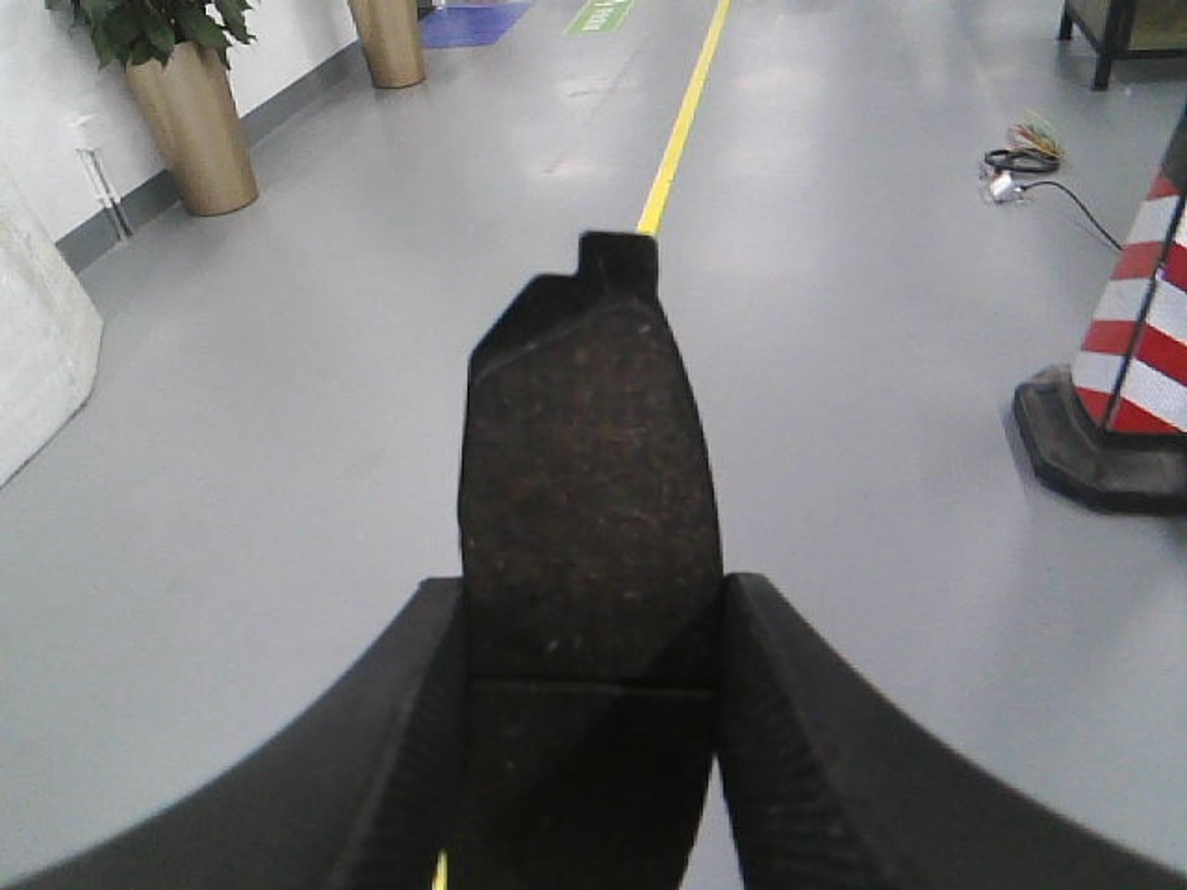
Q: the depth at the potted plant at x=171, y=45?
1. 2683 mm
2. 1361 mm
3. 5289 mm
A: 1. 2683 mm
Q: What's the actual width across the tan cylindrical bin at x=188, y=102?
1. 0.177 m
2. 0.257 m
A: 2. 0.257 m
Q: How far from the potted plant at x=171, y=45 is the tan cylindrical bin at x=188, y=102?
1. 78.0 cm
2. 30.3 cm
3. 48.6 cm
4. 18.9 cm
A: 4. 18.9 cm
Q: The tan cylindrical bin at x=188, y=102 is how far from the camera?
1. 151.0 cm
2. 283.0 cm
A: 2. 283.0 cm
